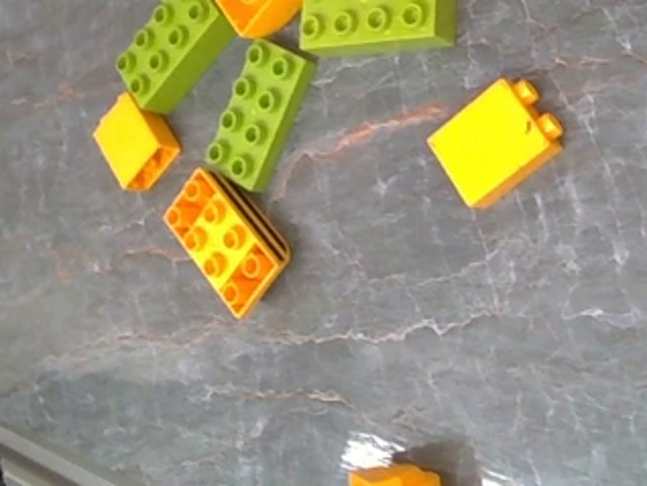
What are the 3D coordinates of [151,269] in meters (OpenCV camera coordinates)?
(-0.084, 0.012, 0.406)

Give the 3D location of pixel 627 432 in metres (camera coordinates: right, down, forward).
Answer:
(0.103, 0.064, 0.271)

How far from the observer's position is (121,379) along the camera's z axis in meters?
0.42

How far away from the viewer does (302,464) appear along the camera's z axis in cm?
35.1

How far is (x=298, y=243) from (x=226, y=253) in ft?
0.10

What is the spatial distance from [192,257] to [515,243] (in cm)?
14.6

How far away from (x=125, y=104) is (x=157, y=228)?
0.06m

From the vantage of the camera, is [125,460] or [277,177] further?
[125,460]

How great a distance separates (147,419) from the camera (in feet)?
1.33

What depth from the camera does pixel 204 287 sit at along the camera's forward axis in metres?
0.39

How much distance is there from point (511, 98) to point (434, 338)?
9.8 centimetres

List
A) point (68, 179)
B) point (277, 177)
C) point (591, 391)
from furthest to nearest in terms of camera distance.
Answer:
point (68, 179) > point (277, 177) > point (591, 391)

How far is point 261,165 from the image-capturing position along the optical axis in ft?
1.17

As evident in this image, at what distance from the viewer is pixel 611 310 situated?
274mm

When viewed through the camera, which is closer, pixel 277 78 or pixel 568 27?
pixel 568 27

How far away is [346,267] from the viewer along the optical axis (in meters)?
0.34

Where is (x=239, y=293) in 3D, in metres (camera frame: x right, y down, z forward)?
(-0.035, 0.020, 0.345)

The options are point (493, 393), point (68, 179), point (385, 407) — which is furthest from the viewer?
point (68, 179)

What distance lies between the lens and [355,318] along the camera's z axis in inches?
13.24

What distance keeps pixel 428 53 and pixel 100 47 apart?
8.02 inches

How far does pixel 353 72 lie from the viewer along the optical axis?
1.109ft

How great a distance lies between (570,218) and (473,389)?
0.07 m

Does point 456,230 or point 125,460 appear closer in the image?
point 456,230
